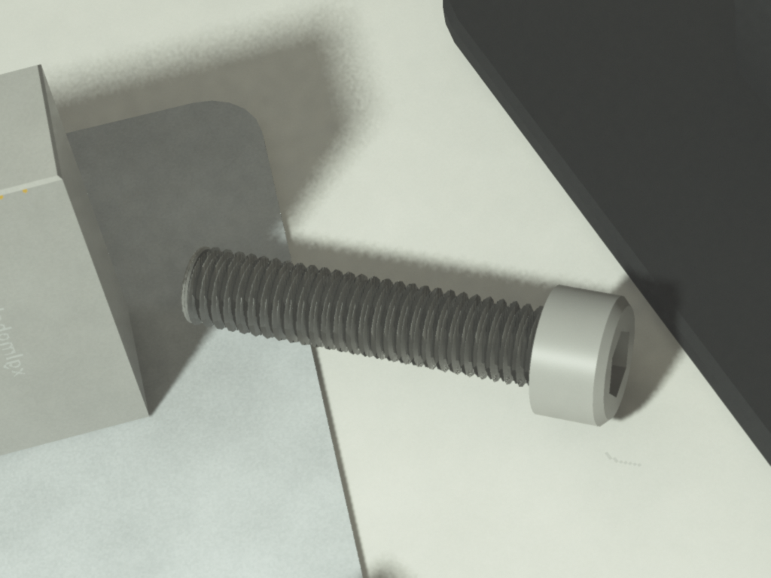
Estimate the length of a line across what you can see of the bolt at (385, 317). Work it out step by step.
Physical size ≈ 10.9 cm
Edges: (184, 278), (630, 365)
Size in the image = √((630 - 184)² + (365 - 278)²) = 454 px
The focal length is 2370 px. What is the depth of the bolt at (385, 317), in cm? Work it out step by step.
Distance = focal length · physical size / size in the image = 2370 · 10.9 / 454 = 56.9 cm
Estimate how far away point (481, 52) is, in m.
0.629
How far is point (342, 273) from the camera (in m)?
0.601
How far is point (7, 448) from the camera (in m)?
0.575
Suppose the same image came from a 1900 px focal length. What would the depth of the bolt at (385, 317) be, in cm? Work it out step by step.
Distance = focal length · physical size / size in the image = 1900 · 10.9 / 454 = 45.6 cm
